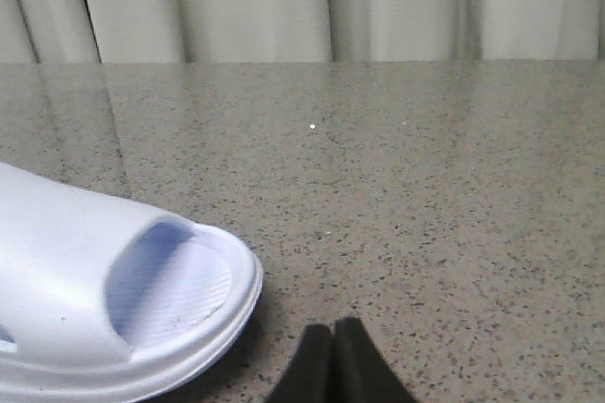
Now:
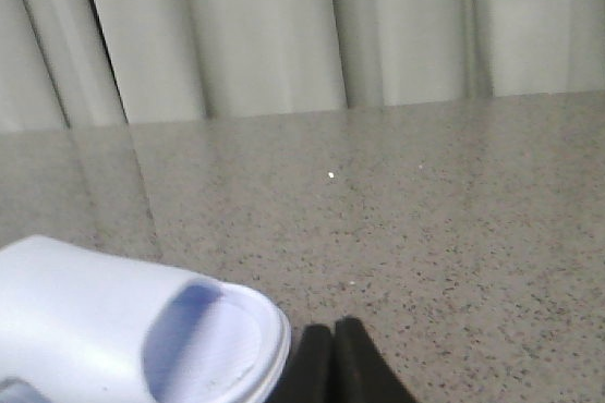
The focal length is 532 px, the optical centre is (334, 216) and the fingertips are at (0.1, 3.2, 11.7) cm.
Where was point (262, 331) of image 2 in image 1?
[233, 272]
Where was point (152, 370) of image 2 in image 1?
[114, 305]
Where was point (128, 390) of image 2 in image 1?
[87, 322]
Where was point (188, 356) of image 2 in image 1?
[154, 293]
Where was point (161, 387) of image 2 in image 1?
[124, 321]
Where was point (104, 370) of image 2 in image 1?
[62, 301]
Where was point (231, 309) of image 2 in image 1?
[202, 250]
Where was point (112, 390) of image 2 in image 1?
[71, 321]
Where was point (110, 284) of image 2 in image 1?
[74, 216]
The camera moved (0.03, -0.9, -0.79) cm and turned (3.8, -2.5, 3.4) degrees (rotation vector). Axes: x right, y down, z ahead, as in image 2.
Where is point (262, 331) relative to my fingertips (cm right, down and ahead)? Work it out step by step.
In image 1: (233, 272)
Lens distortion: small
Without the rotation = (233, 272) rotated by (-3.8, 2.5, -3.4) degrees = (261, 313)
Shift in y = 313 - 331 = -18 px
Pixels from centre = 313 - 216 = 97 px
Depth = (focal length × move down - pixels from centre × move ahead) / shift = (532 × (-0.9) - 97 × (-0.79)) / (-18) = (-478.8 - (-76.63)) / (-18) = -402.17 / (-18) = 22.3 cm
Right of the camera = (x - centre x) × depth / focal length = (262 - 334) × 22.3 / 532 = -3.0 cm
Down from the camera = (y - centre y) × depth / focal length = (331 - 216) × 22.3 / 532 = 4.8 cm
Offset = (right, down, depth) - fingertips = (-3.0, 4.8, 22.3) - (0.1, 3.2, 11.7) = (-3.1, 1.6, 10.6) cm
Between the fingers? no
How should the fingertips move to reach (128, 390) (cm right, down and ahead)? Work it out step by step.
In image 1: (87, 322)
Lens distortion: small
Without the rotation = (87, 322) rotated by (-3.8, 2.5, -3.4) degrees = (119, 371)
Shift in y = 371 - 390 = -19 px
Pixels from centre = 371 - 216 = 155 px
Depth = (focal length × move down - pixels from centre × move ahead) / shift = (532 × (-0.9) - 155 × (-0.79)) / (-19) = (-478.8 - (-122.45)) / (-19) = -356.35 / (-19) = 18.8 cm
Right of the camera = (x - centre x) × depth / focal length = (128 - 334) × 18.8 / 532 = -7.3 cm
Down from the camera = (y - centre y) × depth / focal length = (390 - 216) × 18.8 / 532 = 6.1 cm
Offset = (right, down, depth) - fingertips = (-7.3, 6.1, 18.8) - (0.1, 3.2, 11.7) = (-7.4, 2.9, 7.1) cm
Between the fingers? no
